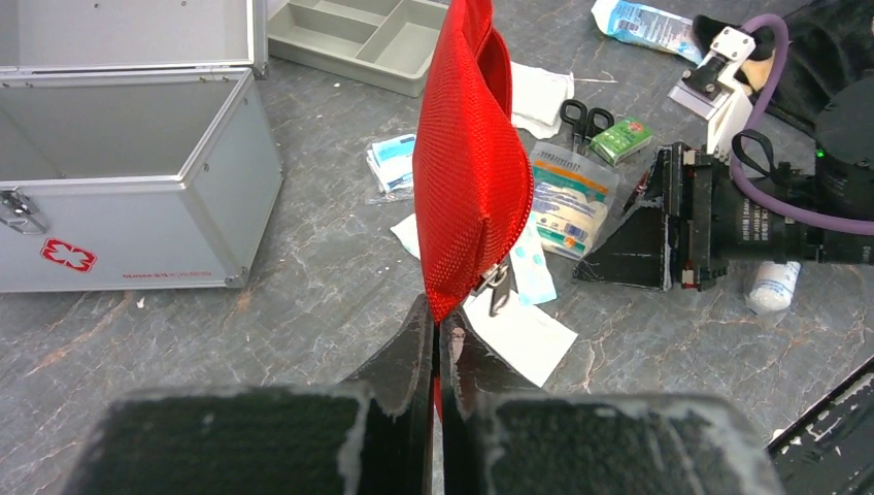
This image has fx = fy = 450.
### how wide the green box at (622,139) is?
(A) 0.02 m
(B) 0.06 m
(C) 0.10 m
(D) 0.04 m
(D) 0.04 m

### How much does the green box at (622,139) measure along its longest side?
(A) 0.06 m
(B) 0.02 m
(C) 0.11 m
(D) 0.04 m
(A) 0.06 m

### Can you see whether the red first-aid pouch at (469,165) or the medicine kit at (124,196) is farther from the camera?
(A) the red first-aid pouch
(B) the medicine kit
(B) the medicine kit

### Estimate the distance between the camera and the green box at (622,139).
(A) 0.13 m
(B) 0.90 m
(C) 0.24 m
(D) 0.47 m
(D) 0.47 m

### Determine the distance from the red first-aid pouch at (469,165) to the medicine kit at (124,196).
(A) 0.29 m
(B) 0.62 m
(A) 0.29 m

